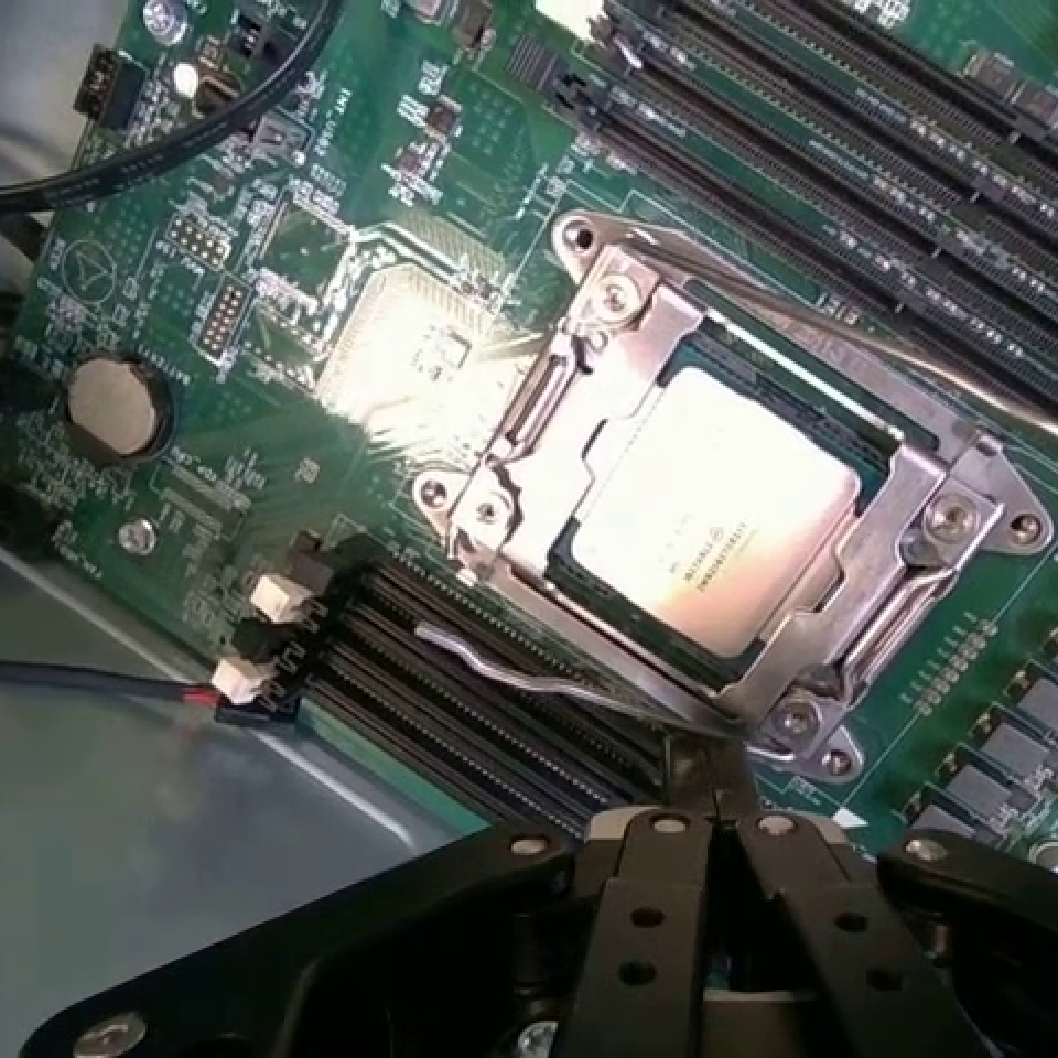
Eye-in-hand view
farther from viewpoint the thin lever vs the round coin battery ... The round coin battery.
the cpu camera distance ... 6 in.
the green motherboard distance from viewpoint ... 7 in.
